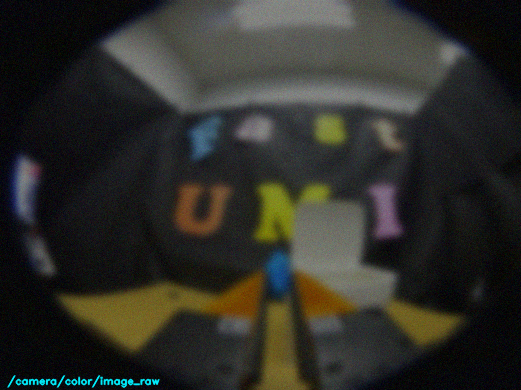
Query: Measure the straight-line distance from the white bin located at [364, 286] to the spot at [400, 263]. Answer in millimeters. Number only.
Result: 678
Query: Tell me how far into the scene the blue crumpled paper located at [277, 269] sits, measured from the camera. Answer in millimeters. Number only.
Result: 142
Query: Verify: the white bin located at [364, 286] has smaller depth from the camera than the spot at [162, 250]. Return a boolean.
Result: True
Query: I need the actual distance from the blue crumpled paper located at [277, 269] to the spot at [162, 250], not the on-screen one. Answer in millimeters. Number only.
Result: 891
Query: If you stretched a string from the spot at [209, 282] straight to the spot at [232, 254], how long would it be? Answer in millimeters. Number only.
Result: 215
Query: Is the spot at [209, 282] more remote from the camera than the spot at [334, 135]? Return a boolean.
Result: False
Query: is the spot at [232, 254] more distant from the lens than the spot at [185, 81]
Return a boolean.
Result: False
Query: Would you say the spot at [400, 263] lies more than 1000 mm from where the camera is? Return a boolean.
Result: False
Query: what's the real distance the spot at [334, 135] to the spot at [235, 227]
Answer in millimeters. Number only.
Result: 837
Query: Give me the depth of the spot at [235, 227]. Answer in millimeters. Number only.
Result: 821
